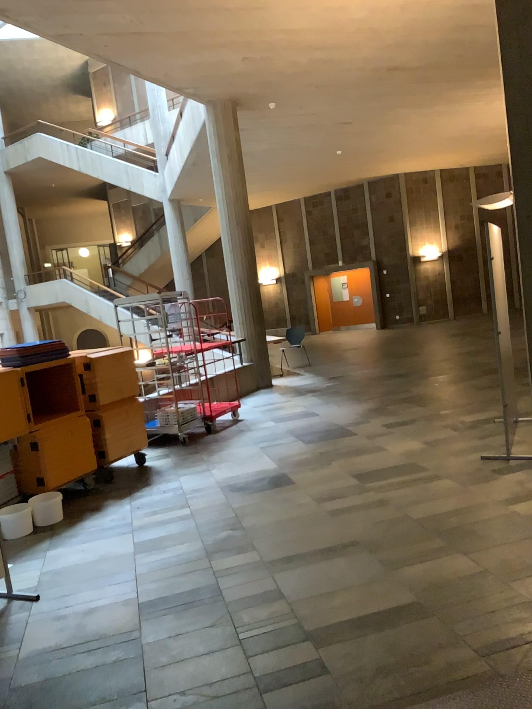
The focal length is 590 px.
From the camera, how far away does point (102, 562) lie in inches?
151

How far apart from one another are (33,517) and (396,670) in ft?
10.1

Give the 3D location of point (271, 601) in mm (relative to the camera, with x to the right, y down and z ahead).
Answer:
(23, 1300, 3096)

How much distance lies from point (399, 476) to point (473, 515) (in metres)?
0.93

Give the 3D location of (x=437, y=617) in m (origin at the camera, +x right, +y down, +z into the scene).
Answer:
(0.79, 1.23, 2.75)

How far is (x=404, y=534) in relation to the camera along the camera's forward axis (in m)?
3.67

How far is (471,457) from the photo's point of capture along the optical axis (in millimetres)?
4859

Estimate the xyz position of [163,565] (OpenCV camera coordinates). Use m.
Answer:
(-0.65, 1.32, 3.69)

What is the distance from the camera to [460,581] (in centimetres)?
303

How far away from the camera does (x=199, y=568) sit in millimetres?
3582

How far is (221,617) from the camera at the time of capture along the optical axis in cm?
301

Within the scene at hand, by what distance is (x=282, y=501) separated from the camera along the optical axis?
4.48m

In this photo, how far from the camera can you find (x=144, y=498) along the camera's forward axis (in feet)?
16.2

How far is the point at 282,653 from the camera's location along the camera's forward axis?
2660 millimetres

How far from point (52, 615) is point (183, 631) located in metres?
0.83
